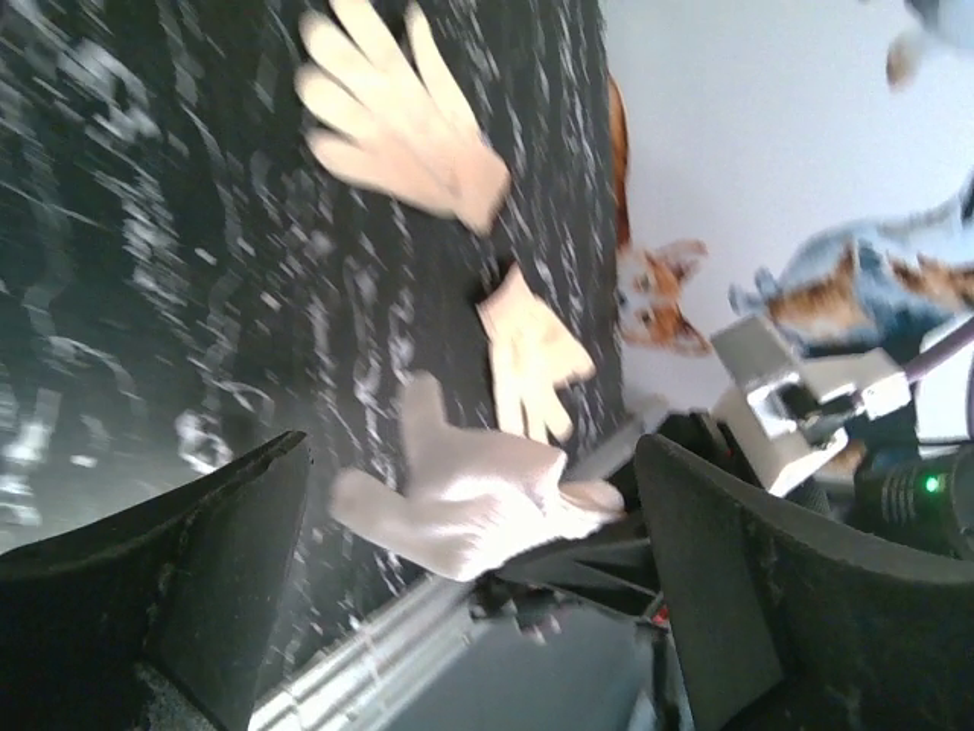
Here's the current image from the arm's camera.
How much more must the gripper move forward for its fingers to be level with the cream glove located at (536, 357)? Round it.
approximately 0.31 metres
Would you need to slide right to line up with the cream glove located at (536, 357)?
yes
